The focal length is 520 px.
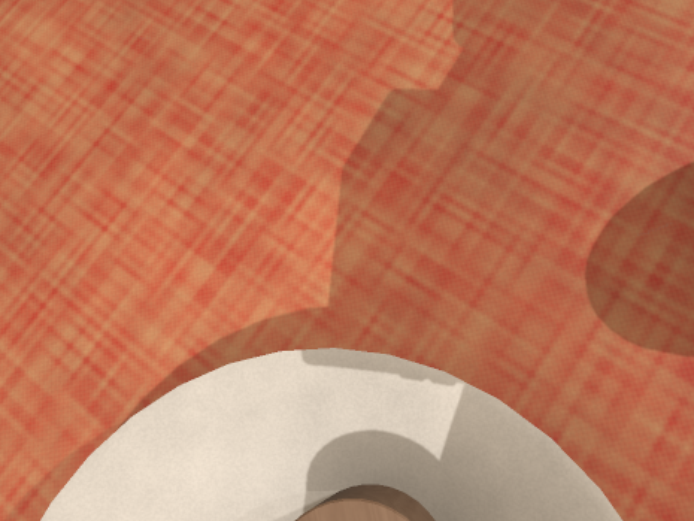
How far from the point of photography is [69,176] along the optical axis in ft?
0.65

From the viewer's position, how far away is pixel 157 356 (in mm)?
171

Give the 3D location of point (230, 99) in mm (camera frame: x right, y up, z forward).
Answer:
(-42, 59, 193)

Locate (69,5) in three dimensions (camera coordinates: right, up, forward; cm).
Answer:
(-11.3, 10.4, 22.3)

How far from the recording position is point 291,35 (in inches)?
7.67

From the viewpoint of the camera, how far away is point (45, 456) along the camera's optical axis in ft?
0.56

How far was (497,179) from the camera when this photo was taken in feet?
0.53

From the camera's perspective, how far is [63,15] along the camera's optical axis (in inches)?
8.74

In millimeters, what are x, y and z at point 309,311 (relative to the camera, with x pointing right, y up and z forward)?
(-11, -16, 164)

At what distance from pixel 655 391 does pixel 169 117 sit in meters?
0.18

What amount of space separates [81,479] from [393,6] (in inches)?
7.10

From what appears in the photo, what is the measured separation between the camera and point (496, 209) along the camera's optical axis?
15.9 cm

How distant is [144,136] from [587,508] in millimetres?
184

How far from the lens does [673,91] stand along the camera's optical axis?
6.17 inches

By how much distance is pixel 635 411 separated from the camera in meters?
0.14
